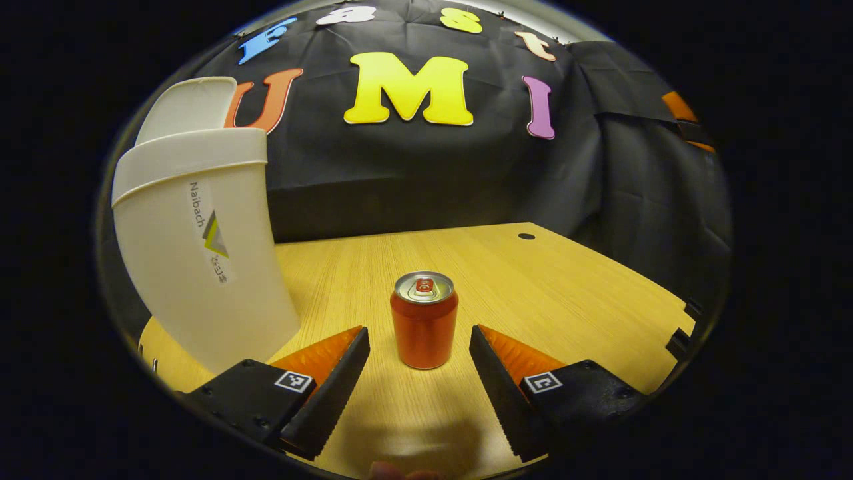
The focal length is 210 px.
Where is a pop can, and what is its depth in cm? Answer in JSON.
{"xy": [424, 320], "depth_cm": 16.0}
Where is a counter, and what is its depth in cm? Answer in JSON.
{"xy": [553, 279], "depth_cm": 35.1}
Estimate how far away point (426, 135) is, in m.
0.480
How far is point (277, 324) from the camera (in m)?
0.195
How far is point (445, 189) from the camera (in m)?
0.560
